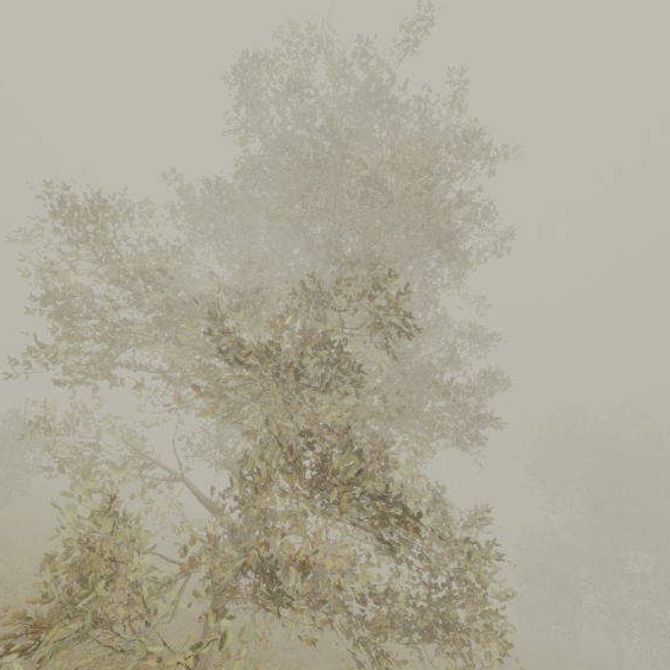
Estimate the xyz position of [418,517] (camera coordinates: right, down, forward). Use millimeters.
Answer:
(983, 2121, 4442)

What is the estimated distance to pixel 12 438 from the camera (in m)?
15.3

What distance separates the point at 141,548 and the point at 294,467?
198 cm

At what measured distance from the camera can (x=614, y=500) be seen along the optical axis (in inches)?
1007

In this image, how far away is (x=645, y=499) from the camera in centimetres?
2363

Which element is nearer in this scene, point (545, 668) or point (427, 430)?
point (427, 430)

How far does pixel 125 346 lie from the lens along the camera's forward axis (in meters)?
8.10

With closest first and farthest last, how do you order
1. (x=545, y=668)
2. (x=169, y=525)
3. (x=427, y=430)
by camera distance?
1. (x=427, y=430)
2. (x=545, y=668)
3. (x=169, y=525)

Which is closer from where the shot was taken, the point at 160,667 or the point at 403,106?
the point at 160,667

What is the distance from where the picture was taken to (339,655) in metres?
10.8

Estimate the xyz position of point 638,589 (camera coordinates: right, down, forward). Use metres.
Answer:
(18.06, 15.08, 22.46)

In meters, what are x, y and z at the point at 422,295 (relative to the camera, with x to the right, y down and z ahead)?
(2.49, -1.16, 10.80)

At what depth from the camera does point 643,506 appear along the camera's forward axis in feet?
73.0

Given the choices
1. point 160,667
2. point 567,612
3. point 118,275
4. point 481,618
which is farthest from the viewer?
point 567,612

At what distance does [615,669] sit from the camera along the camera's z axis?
2364 centimetres

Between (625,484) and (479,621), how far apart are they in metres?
25.8

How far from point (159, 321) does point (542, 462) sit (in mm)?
32215

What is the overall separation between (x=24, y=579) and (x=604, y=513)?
1182 inches

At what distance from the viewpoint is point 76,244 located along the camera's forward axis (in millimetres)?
7006

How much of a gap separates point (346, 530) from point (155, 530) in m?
24.1

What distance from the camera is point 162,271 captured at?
25.8 ft

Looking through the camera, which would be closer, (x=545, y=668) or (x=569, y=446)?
(x=545, y=668)

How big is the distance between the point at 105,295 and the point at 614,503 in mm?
29007
